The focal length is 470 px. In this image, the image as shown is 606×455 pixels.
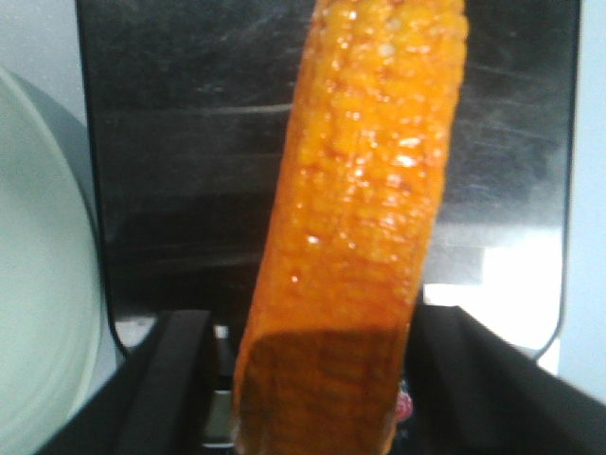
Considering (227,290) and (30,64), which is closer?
(227,290)

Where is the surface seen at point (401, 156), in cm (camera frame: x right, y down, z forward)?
(2.0, -1.2, 9.5)

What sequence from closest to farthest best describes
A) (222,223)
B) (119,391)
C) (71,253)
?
(119,391), (222,223), (71,253)

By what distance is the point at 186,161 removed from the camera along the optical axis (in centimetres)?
13.4

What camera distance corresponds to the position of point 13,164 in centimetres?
16.5

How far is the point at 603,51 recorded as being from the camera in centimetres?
16.3

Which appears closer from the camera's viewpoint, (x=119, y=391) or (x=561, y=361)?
(x=119, y=391)

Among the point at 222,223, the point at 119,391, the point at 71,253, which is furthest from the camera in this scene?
the point at 71,253

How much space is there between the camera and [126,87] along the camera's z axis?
0.432 ft

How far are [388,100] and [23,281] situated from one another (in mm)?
150

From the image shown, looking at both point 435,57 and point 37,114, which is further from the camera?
point 37,114

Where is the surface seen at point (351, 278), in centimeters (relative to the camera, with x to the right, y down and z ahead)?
(1.1, 1.3, 9.7)

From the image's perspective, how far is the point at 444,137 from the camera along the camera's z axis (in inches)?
3.83

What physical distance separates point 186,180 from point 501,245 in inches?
3.67

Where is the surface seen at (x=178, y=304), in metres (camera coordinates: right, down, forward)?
(-0.037, 0.027, 0.141)

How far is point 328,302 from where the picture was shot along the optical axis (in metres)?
0.10

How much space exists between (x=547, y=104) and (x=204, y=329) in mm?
109

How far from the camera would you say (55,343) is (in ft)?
0.56

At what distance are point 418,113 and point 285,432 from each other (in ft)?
0.24

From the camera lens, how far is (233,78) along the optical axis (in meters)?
0.13

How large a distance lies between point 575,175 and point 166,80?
0.471 ft

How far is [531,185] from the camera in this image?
0.13 m

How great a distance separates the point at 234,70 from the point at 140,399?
0.09 m
